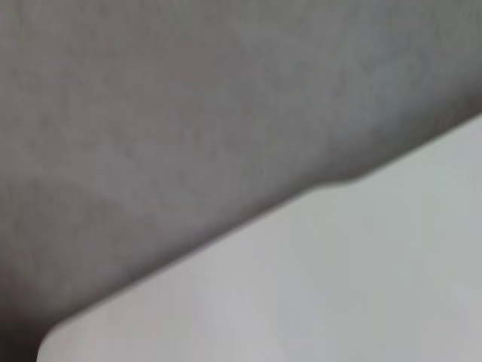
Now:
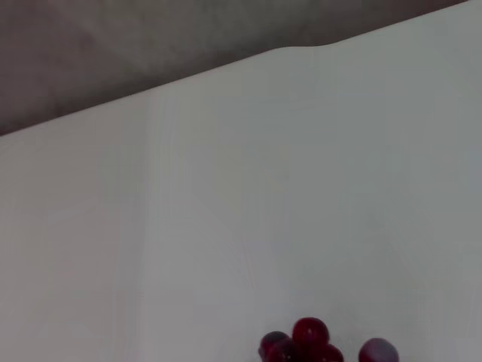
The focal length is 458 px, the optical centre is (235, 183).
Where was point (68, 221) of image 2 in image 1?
out of view
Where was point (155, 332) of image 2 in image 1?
out of view
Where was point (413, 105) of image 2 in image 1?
[455, 219]
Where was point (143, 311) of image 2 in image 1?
out of view
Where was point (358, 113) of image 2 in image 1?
[408, 234]
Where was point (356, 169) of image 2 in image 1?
[424, 290]
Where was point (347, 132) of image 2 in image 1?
[404, 254]
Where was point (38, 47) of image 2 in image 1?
[113, 229]
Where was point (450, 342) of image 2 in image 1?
out of view
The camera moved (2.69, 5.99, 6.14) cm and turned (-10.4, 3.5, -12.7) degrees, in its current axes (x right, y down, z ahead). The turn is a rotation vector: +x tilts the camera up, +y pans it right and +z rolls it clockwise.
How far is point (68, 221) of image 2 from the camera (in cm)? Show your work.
Same point in image 1: out of view, so can't triangulate
Depth ≈ 41.6 cm
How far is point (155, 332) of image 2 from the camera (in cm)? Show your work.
Same point in image 1: out of view, so can't triangulate
Depth ≈ 31.3 cm
